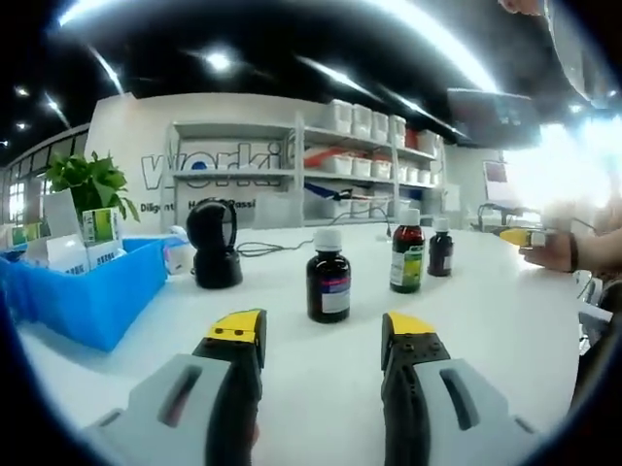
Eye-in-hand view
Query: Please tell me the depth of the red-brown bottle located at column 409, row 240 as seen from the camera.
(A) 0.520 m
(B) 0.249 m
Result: (B) 0.249 m
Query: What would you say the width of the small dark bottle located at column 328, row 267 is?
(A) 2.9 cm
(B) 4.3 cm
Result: (B) 4.3 cm
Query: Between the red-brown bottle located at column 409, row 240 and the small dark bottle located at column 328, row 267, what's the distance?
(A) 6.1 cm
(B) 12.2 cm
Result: (B) 12.2 cm
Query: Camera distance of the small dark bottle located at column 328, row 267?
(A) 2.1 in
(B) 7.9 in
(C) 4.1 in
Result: (B) 7.9 in
